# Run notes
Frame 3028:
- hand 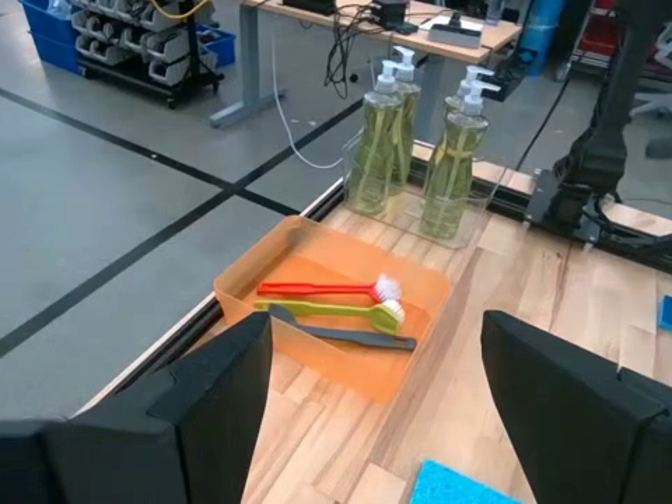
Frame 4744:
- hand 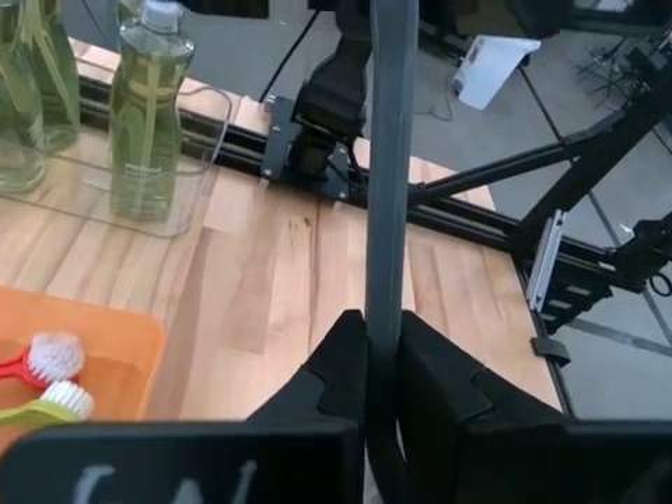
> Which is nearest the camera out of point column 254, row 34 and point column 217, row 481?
point column 217, row 481
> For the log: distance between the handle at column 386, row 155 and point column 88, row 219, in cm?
~47.8 centimetres
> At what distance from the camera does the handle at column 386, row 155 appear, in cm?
~8.8 centimetres
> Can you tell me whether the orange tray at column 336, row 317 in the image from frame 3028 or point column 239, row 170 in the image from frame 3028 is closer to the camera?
the orange tray at column 336, row 317 in the image from frame 3028
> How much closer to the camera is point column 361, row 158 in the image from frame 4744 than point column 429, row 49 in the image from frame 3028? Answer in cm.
111.7 centimetres
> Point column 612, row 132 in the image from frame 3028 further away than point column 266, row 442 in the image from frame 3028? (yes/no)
yes
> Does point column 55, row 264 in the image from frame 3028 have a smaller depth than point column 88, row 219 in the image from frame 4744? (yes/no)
no
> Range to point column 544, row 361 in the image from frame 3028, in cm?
~7.9 centimetres
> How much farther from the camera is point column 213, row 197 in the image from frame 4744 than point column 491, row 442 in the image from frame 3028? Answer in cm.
8.1 centimetres
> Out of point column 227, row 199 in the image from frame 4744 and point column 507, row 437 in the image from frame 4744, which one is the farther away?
point column 227, row 199 in the image from frame 4744
